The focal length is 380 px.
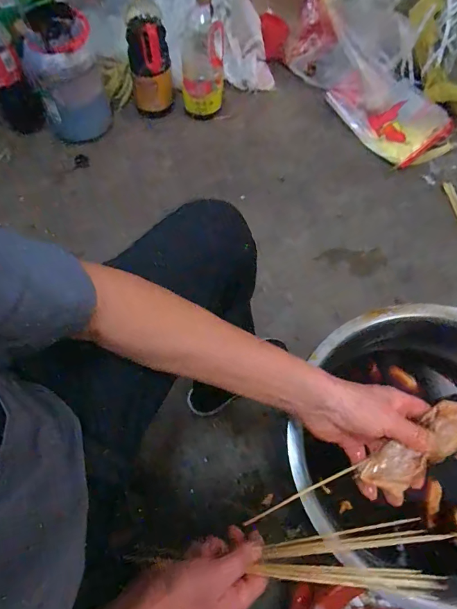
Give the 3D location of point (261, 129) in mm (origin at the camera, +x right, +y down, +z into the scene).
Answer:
(86, -497, 1184)

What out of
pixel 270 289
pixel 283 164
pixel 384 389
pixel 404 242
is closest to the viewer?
pixel 384 389

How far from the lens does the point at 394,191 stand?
3.452ft

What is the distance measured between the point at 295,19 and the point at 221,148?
0.38m

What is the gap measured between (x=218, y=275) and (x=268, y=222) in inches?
23.88

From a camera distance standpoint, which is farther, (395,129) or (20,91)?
(395,129)

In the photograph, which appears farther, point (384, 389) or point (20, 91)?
point (20, 91)

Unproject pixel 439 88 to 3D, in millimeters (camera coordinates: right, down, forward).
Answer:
(526, -535, 1088)

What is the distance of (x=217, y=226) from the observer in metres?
0.42

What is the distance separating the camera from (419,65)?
3.594 ft

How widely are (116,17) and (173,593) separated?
1513mm

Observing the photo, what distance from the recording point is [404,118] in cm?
109.9

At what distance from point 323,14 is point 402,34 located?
0.694ft

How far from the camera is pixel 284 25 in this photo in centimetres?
114.7

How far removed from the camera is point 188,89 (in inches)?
41.77

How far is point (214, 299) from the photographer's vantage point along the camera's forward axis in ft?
1.50

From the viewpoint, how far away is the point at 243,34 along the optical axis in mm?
1133

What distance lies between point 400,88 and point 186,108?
563 mm

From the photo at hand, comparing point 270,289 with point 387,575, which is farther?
point 270,289

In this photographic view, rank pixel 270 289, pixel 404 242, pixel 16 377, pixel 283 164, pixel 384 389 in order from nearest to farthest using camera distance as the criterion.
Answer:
1. pixel 16 377
2. pixel 384 389
3. pixel 270 289
4. pixel 404 242
5. pixel 283 164

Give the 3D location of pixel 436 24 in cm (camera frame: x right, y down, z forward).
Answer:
(50.5, -68.4, 108.3)

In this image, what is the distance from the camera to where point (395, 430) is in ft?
1.20

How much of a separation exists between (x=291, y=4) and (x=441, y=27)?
38.2 centimetres
